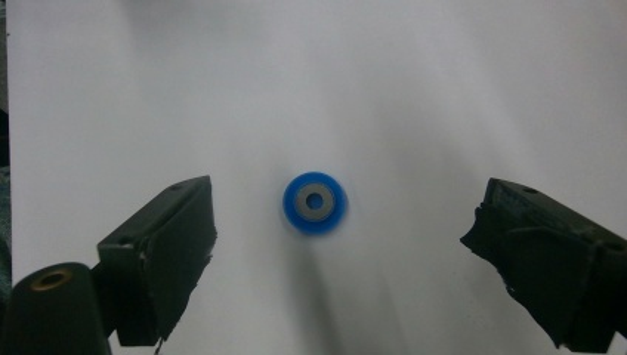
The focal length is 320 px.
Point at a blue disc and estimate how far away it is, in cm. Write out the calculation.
Location: (314, 197)
Opposite edges: (292, 181), (337, 226)
Apparent size = √((337 − 292)² + (226 − 181)²) = 64 px
Physical size ≈ 3.0 cm
Depth = focal length × physical size ÷ apparent size = 320 × 3.0 ÷ 64 = 15.0 cm
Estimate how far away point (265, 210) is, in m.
0.157
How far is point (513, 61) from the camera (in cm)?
18.0
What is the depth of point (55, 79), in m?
0.181
